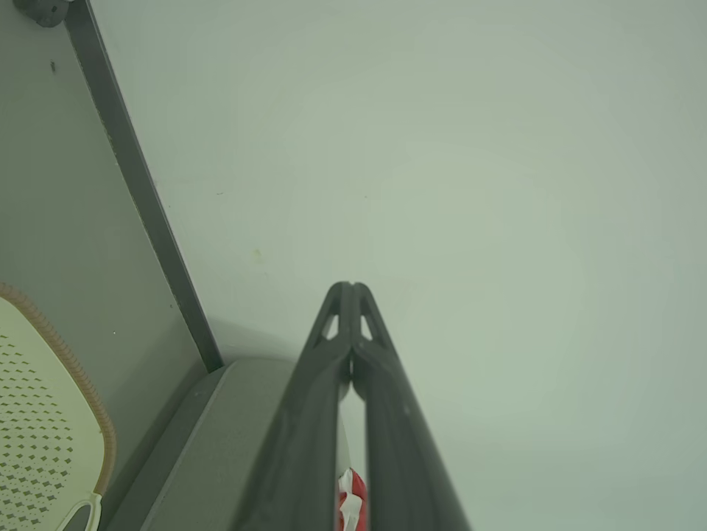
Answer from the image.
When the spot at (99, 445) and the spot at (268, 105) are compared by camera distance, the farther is the spot at (268, 105).
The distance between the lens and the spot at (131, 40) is 510 mm.
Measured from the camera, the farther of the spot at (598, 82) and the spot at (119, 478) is the spot at (119, 478).
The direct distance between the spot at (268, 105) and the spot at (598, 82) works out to 459 mm.
